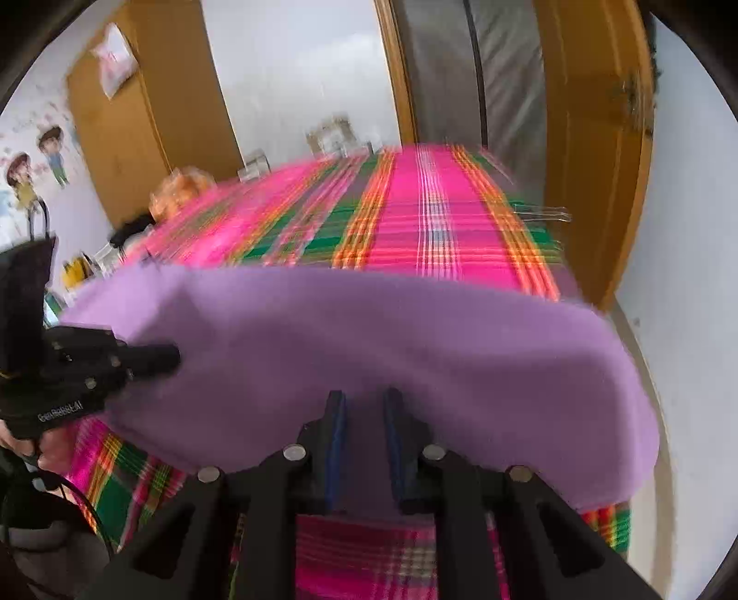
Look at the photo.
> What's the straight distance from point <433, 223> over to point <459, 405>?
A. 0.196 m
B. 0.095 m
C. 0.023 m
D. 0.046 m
A
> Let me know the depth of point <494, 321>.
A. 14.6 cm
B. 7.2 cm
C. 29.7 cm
A
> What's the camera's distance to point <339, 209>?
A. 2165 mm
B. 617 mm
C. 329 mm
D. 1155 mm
C
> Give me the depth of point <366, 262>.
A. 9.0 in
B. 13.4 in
A
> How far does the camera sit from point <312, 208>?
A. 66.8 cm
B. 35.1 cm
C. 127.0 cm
B
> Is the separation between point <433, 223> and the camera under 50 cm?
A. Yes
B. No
A
